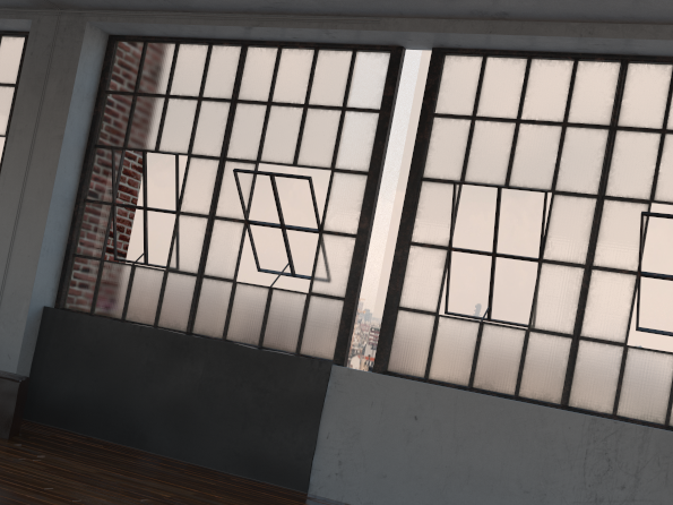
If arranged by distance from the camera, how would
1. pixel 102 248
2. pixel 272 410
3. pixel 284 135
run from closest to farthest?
pixel 272 410 → pixel 284 135 → pixel 102 248

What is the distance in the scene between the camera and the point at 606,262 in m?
6.37

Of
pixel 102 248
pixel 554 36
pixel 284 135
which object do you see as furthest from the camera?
pixel 102 248

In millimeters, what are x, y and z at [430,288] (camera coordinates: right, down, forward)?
(631, 242, 6794)

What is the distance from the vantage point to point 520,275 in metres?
6.61

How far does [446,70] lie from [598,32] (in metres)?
1.11

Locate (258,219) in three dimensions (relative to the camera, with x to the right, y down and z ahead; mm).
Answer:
(-574, -244, 7365)

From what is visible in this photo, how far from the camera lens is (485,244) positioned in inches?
263

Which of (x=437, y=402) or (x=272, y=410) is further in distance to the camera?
(x=272, y=410)

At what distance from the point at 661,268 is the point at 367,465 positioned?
7.35 feet

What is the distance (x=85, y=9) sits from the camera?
26.1 feet

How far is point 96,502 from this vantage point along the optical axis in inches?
196

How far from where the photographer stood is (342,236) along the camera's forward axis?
7.11m

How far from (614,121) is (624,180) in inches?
15.0

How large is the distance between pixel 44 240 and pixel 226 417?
2.09 m

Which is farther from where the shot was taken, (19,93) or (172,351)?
(19,93)

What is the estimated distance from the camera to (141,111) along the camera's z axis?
797cm

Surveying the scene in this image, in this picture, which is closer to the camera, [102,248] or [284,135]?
[284,135]

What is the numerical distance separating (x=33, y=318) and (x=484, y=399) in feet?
11.9

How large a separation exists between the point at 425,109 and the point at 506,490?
8.59ft

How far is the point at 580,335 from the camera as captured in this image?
636cm

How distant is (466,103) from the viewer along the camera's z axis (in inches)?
272

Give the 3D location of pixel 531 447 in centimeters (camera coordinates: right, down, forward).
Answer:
(120, 121, 622)
